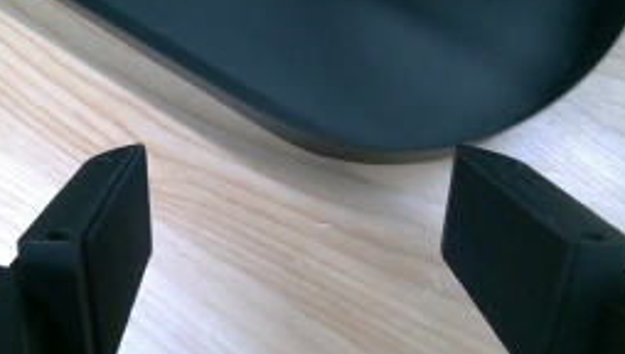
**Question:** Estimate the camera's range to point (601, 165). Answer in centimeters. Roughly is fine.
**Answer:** 19

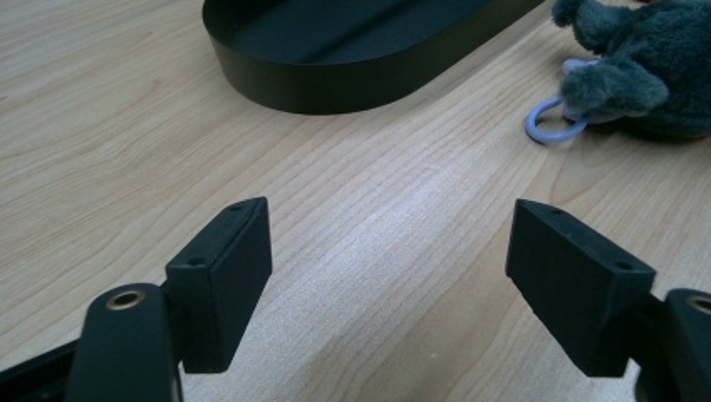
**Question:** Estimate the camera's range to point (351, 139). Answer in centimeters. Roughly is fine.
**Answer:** 19

